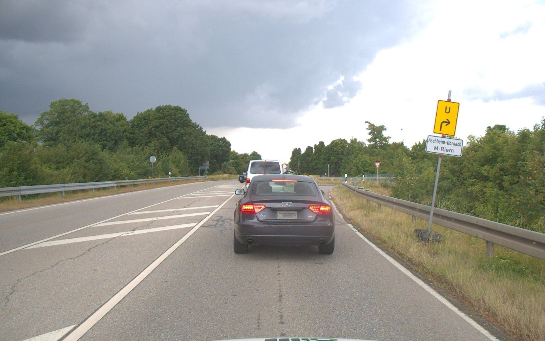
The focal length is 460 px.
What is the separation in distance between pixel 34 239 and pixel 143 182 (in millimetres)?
26964

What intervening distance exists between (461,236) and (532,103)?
15.4ft

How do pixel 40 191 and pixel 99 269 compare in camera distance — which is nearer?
pixel 99 269

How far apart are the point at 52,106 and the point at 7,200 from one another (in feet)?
213

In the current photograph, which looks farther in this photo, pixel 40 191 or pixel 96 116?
pixel 96 116

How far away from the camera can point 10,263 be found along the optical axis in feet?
23.5

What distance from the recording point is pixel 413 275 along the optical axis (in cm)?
663

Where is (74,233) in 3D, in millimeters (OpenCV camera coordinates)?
(-4711, 1452, 10676)

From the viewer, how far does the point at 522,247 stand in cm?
603

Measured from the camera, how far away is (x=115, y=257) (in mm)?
7818

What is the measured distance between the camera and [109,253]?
816 centimetres

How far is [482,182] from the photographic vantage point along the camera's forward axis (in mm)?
29667

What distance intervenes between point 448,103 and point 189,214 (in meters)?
9.43

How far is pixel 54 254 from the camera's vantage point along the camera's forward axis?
808 centimetres

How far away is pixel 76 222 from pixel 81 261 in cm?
577

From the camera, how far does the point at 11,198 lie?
20.3 meters

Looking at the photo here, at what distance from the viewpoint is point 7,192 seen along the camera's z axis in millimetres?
16700

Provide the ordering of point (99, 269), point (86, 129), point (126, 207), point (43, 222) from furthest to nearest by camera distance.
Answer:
point (86, 129) → point (126, 207) → point (43, 222) → point (99, 269)

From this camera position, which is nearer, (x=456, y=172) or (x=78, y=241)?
(x=78, y=241)

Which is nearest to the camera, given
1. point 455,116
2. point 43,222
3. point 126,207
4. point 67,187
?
point 455,116

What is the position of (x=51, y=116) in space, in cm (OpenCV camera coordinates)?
(-3785, -817, 7706)

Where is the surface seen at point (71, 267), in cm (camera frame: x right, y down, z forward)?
(-314, 146, 701)

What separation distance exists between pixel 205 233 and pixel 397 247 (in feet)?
14.9
